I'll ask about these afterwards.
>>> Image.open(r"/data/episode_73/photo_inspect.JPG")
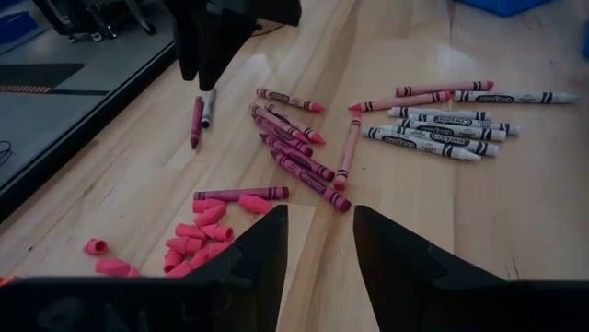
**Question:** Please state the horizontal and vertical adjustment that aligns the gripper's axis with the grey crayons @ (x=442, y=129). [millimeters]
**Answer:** 109 mm to the right, 2 mm up

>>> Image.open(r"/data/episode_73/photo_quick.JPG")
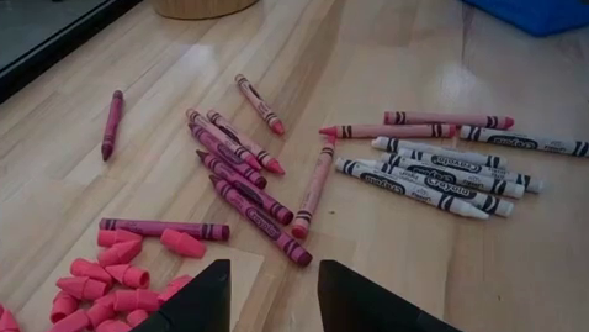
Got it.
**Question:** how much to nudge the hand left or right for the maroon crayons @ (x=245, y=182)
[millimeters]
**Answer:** 8 mm to the left

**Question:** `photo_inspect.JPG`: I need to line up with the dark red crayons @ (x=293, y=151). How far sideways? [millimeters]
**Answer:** 13 mm to the left

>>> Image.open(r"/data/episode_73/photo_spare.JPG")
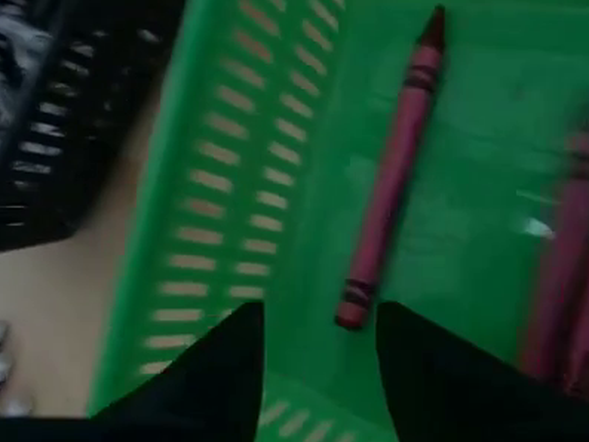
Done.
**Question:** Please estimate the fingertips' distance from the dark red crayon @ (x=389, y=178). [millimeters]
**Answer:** around 47 mm

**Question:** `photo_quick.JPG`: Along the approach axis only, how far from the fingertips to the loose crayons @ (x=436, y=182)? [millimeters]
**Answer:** around 136 mm

